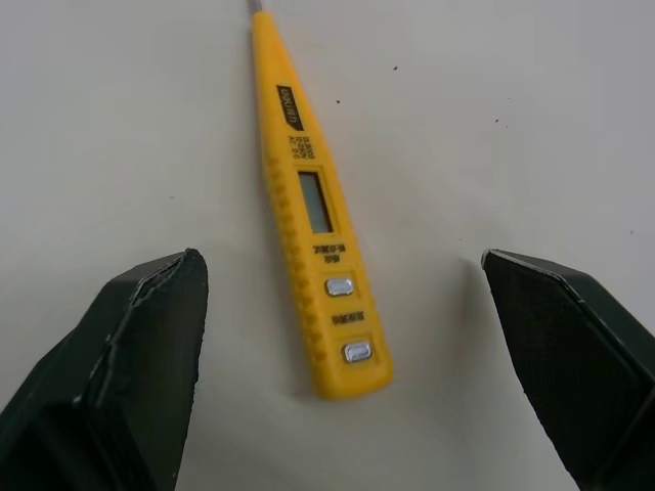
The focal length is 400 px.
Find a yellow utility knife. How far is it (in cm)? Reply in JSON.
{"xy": [351, 363], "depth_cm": 8.9}
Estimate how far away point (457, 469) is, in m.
0.09
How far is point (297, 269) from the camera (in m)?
0.09
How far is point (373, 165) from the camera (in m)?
0.11
